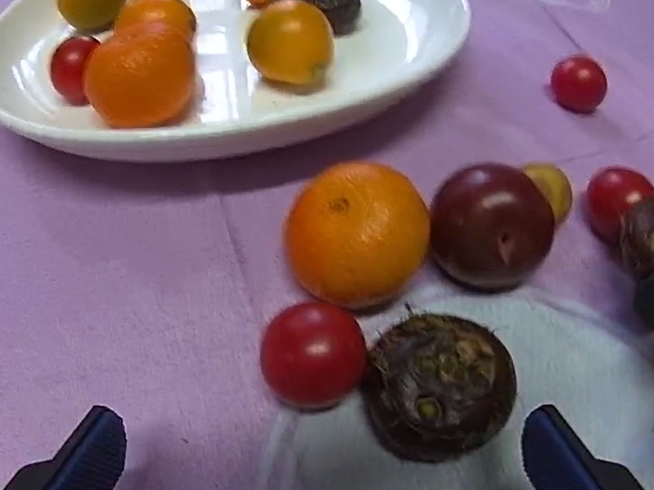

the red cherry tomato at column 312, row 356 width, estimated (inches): 1.1
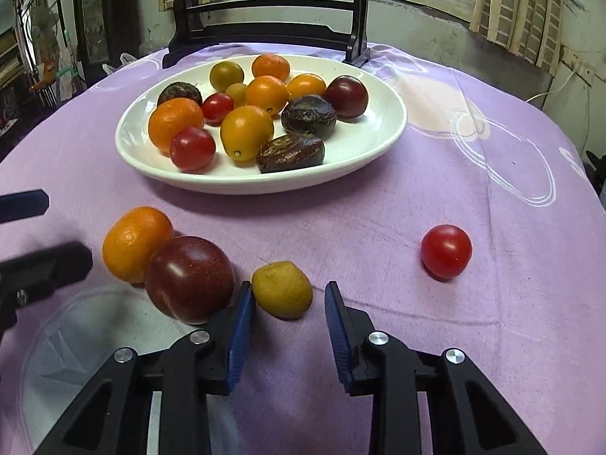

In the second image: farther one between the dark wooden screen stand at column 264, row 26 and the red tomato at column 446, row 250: dark wooden screen stand
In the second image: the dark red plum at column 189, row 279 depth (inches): 3.7
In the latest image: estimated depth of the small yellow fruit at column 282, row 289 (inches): 4.2
